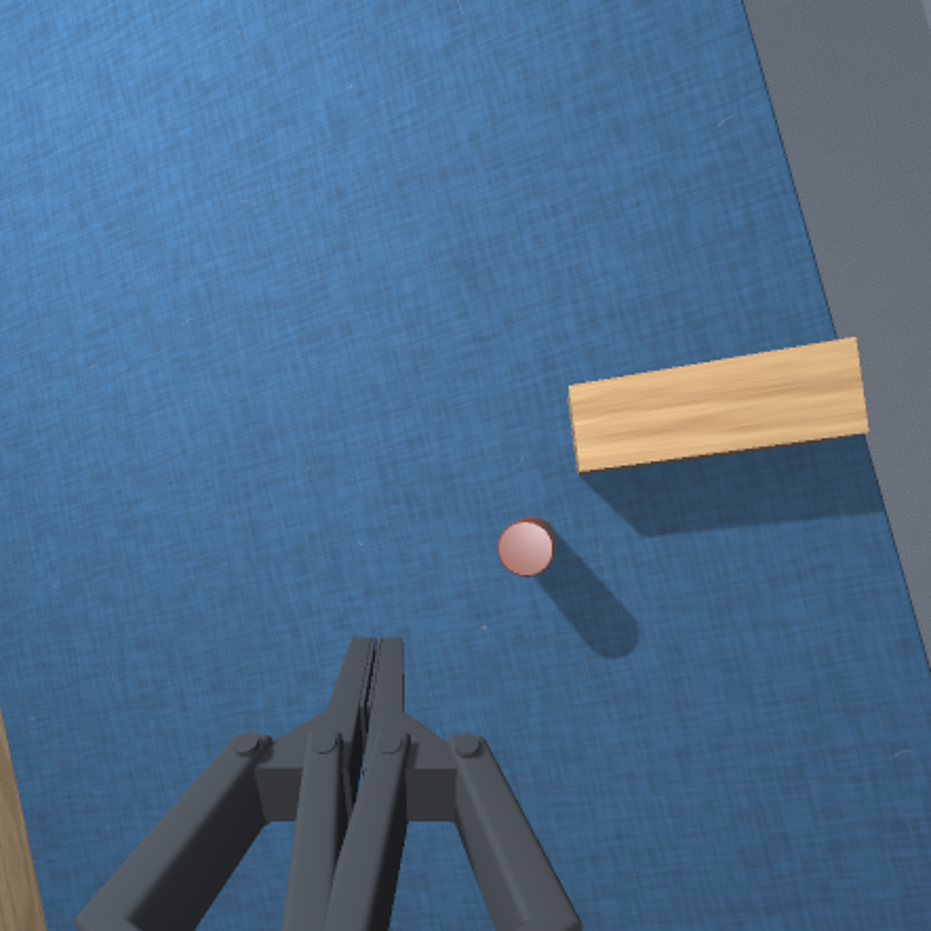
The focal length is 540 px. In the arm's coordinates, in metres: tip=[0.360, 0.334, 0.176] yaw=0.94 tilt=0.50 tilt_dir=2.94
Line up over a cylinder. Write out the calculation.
Cylinder: pixel (527, 546)
Spot straight below the gripper: (488, 564)
Error right in the image ≈ 0.029 m
Error up in the image ≈ 0.018 m
Image right, in the arm's axes = (cos(yaw), sin(yaw)) = (cos(0.94), sin(0.94)) = (0.590, 0.808)
Image up, in the arm's axes = (-sin(yaw), cos(yaw)) = (-0.808, 0.590)
Move = error right × image right + error up × image up = 0.029 × (0.590, 0.808) + 0.018 × (-0.808, 0.590) = (0.003, 0.034) m
Goal = tip + move = (0.360, 0.334) + (0.003, 0.034) = (0.363, 0.368) m
Length of the move = √(0.003² + 0.034²) = 0.034 m
Lined up before moving (within 0.02 m)? 0.034 ≥ 0.02, so no
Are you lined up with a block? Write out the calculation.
Block: pixel (719, 407)
Spot straight below the gripper: (488, 564)
Error right in the image ≈ 0.122 m
Error up in the image ≈ 0.088 m
Image right, in the arm's axes = (cos(yaw), sin(yaw)) = (cos(0.94), sin(0.94)) = (0.590, 0.808)
Image up, in the arm's axes = (-sin(yaw), cos(yaw)) = (-0.808, 0.590)
Move = error right × image right + error up × image up = 0.122 × (0.590, 0.808) + 0.088 × (-0.808, 0.590) = (0.001, 0.150) m
Goal = tip + move = (0.360, 0.334) + (0.001, 0.150) = (0.361, 0.484) m
Length of the move = √(0.001² + 0.150²) = 0.150 m
Lined up (within 0.02 m)? 0.150 ≥ 0.02, so no
